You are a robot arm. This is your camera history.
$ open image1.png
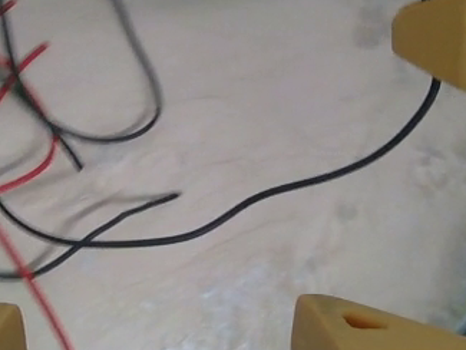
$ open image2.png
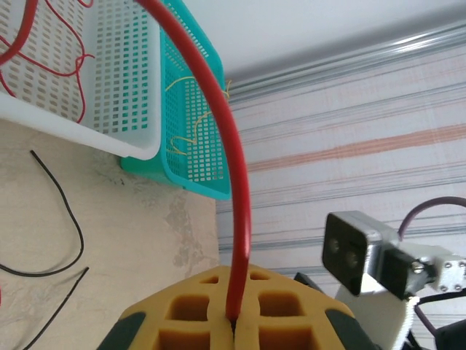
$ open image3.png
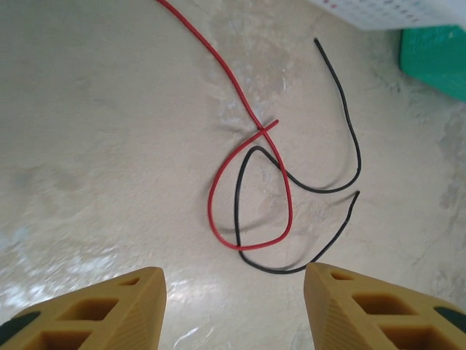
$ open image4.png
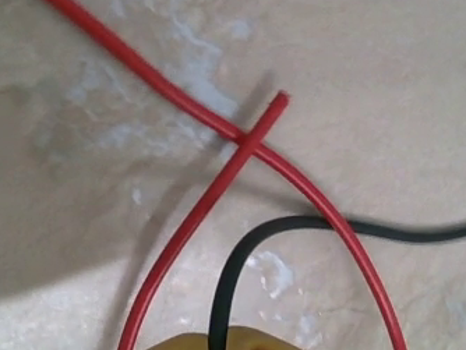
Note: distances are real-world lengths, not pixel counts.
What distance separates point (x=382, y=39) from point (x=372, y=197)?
Approximately 3.9 centimetres

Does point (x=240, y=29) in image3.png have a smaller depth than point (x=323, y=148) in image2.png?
Yes

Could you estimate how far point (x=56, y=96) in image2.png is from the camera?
Approximately 35.4 centimetres

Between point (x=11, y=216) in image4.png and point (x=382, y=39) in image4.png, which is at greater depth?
Point (x=382, y=39) in image4.png

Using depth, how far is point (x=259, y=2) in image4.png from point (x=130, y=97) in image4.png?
Approximately 3.3 centimetres

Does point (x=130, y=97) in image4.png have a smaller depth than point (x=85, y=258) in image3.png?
Yes

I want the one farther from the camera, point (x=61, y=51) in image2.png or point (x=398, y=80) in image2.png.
Point (x=398, y=80) in image2.png

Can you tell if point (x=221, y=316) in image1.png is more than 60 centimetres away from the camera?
No

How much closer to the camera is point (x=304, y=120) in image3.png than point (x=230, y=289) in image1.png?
9.7 centimetres

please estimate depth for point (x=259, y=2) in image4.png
Approximately 11.1 centimetres

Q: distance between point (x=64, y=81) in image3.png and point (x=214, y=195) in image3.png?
Approximately 11.7 centimetres

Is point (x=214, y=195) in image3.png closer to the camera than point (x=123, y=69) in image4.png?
No

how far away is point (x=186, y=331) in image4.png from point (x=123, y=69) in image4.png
Approximately 6.1 centimetres

